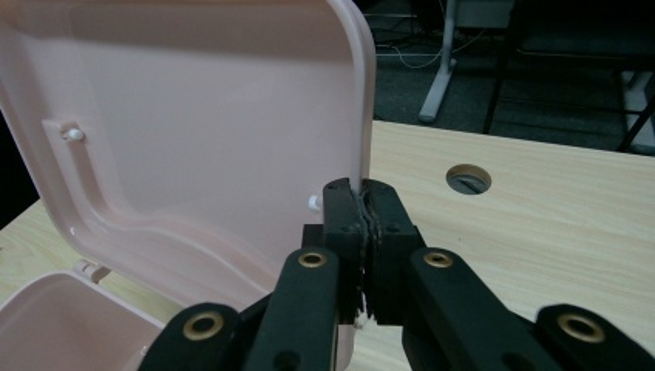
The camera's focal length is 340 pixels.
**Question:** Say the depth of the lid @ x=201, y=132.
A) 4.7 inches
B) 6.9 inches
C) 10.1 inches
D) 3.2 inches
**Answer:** B

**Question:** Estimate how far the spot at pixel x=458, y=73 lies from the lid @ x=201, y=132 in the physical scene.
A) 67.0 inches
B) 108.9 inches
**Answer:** A

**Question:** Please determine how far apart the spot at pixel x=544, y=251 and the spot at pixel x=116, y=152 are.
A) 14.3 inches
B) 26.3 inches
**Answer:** A

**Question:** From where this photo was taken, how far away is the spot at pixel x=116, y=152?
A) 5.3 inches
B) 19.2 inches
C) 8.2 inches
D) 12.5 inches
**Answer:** C

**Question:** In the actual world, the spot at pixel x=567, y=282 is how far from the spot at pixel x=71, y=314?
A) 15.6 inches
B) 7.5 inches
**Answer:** A

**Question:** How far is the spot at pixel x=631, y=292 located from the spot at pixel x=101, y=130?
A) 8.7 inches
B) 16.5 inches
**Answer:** B

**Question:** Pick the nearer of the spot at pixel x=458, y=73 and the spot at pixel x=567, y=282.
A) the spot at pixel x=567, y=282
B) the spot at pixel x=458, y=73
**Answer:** A

